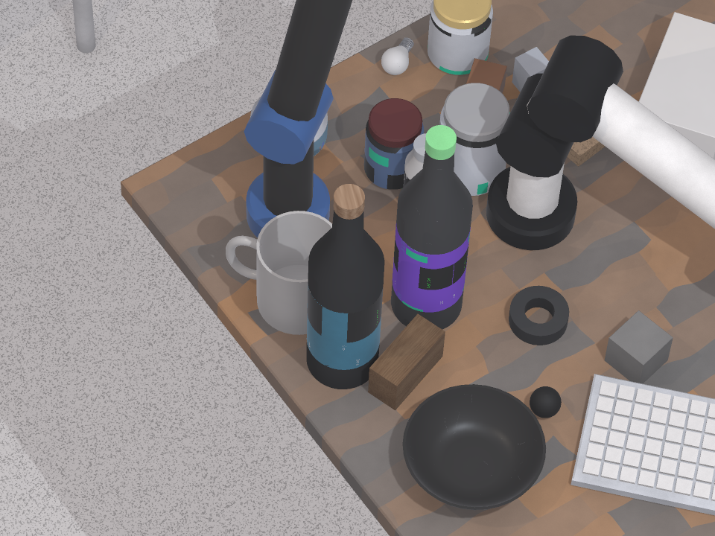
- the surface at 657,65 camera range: 10.0 ft
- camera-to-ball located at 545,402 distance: 9.4 ft
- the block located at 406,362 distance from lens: 9.4 ft
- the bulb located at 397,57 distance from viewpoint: 10.2 ft
